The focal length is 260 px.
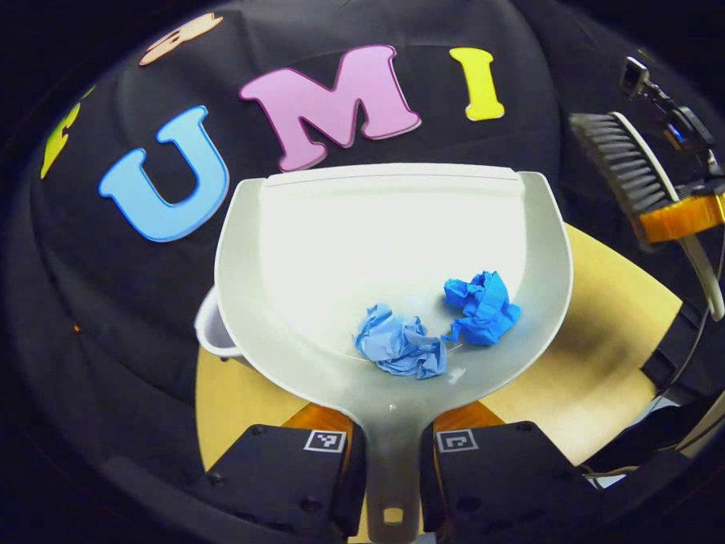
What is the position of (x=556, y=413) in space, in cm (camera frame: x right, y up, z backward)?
(30.4, -25.9, -26.4)

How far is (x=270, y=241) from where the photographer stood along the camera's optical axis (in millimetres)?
166

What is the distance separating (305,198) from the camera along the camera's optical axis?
0.167m

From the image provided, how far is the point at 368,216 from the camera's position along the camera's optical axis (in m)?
0.164

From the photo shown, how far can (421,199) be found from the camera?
0.523ft

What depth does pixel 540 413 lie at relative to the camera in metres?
0.277

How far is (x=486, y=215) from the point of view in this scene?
0.153 metres

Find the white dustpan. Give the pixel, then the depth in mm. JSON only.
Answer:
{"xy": [327, 228], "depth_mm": 167}

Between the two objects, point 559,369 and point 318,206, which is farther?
point 559,369

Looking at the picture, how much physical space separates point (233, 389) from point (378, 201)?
569 millimetres

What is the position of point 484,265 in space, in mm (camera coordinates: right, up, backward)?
(78, 5, -151)

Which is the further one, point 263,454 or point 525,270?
point 525,270

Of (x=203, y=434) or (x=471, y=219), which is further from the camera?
(x=203, y=434)

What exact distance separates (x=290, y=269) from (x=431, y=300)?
93 millimetres

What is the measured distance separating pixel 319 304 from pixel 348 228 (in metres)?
0.059

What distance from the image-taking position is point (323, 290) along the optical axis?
0.162 metres

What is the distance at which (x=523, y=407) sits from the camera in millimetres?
296

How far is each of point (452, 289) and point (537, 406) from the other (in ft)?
1.155
